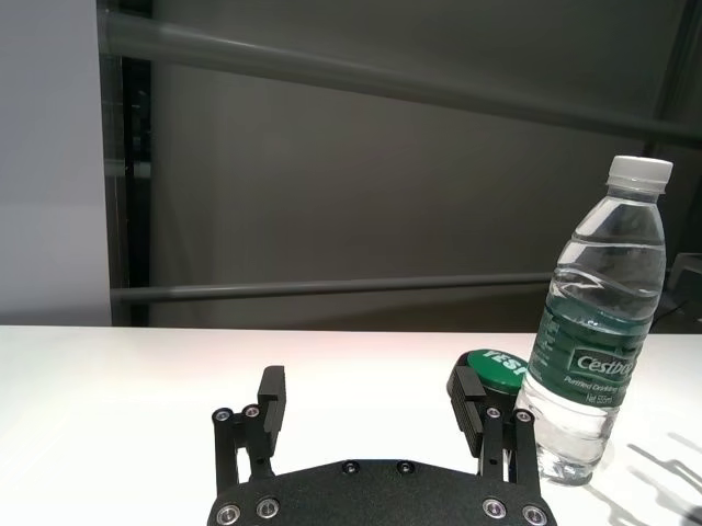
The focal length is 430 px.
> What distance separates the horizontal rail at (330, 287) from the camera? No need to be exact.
Approximately 72 cm.
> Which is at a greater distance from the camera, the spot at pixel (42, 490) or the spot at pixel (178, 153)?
The spot at pixel (178, 153).
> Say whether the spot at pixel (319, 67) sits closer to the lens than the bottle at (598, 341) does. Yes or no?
No.
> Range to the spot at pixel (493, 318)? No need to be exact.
Approximately 113 cm.
